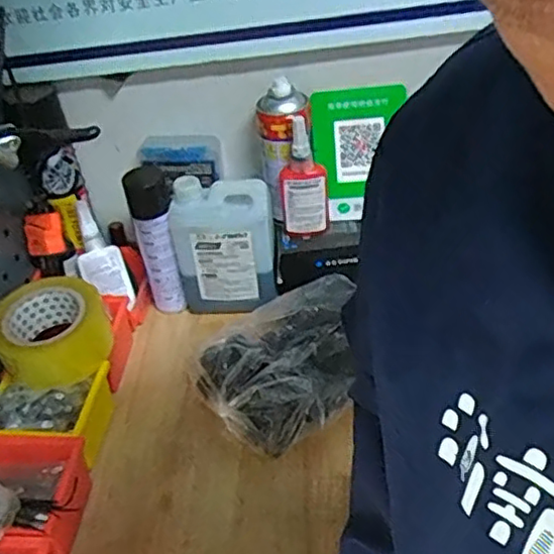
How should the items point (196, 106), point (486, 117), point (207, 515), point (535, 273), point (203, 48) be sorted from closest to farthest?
point (535, 273) < point (486, 117) < point (207, 515) < point (203, 48) < point (196, 106)

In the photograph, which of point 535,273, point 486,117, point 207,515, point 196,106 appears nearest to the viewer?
point 535,273

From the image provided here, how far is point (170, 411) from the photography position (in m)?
0.746

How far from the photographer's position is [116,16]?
72.3 centimetres

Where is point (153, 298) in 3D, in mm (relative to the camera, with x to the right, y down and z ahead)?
(-163, 28, 864)

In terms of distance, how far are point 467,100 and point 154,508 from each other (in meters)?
0.525

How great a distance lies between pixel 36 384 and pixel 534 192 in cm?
57.5

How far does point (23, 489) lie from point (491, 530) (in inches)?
20.88

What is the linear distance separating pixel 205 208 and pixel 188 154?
0.279 feet

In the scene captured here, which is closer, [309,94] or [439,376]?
[439,376]

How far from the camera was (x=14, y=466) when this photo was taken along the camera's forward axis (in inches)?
25.59

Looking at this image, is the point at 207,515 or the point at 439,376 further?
the point at 207,515

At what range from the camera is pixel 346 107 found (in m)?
0.782

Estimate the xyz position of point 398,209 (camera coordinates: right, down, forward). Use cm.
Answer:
(5.4, -3.0, 29.7)

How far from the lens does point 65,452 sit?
639mm

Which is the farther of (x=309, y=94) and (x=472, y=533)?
(x=309, y=94)

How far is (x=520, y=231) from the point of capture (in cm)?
24.1

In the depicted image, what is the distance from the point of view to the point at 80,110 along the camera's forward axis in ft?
2.569

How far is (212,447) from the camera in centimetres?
70.4

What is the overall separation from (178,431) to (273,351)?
141mm

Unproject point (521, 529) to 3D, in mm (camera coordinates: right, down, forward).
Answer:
(88, 91, 235)

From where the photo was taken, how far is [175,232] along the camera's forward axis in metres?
0.794

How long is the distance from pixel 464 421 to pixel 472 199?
91 mm
